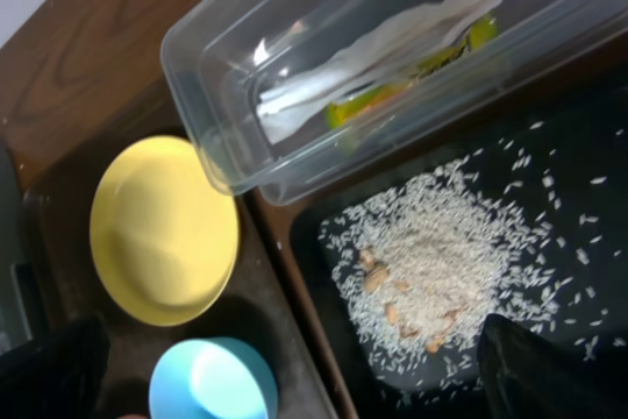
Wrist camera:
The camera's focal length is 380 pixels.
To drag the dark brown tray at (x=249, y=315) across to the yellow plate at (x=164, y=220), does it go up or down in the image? up
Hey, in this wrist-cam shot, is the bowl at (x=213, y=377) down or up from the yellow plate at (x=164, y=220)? down
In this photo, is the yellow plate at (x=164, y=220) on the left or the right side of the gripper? left
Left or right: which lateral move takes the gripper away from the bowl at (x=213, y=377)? right
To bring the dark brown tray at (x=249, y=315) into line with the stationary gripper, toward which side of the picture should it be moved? right
